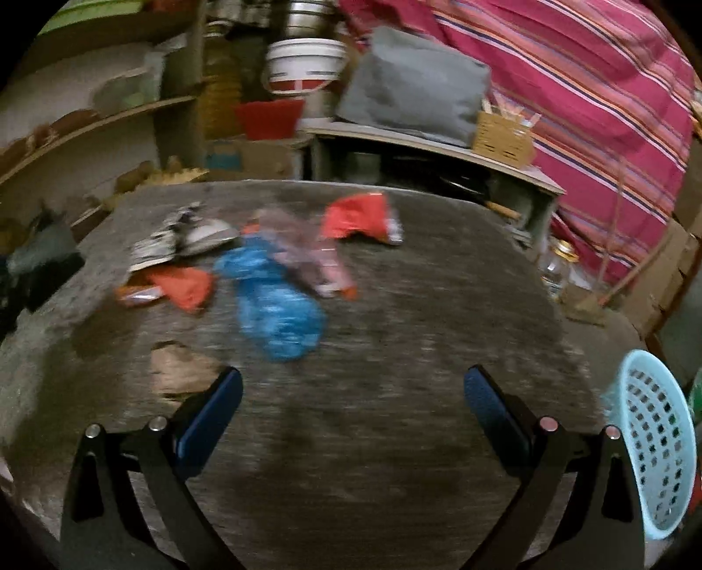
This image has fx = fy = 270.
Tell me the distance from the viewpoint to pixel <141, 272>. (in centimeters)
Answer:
The z-distance from the camera to pixel <141, 272> is 21.7 centimeters.
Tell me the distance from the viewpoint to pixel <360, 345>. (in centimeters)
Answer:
The z-distance from the camera to pixel <360, 345> is 20.1 centimeters.
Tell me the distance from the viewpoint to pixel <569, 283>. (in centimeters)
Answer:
The z-distance from the camera to pixel <569, 283> is 107.5 centimeters.
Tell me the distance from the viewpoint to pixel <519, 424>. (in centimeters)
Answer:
The z-distance from the camera to pixel <519, 424> is 6.4 centimeters.
